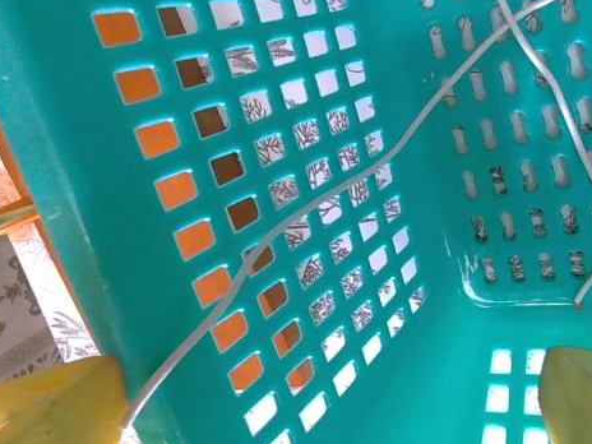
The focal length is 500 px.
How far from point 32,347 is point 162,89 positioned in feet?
1.183

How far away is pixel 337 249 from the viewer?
13.2 cm

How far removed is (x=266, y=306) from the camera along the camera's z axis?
11.4cm

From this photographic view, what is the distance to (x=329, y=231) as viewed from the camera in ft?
0.427

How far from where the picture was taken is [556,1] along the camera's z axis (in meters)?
0.124

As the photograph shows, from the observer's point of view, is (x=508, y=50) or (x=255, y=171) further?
(x=508, y=50)

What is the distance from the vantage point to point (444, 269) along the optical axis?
0.166m

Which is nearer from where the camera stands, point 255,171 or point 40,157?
point 40,157

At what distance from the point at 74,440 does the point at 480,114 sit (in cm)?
12.8

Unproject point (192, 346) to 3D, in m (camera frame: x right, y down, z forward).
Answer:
(-0.020, 0.023, 0.096)

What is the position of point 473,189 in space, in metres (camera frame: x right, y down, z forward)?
(0.057, -0.010, 0.155)

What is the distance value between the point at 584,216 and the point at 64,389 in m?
0.139

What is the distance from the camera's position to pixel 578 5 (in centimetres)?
12.2

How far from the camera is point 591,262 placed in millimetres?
146

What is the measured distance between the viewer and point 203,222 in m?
0.103

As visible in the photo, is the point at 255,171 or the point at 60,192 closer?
the point at 60,192

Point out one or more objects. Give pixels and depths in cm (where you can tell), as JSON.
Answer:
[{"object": "white cable", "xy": [403, 142]}, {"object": "basket wall", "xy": [77, 170], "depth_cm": 8.5}]
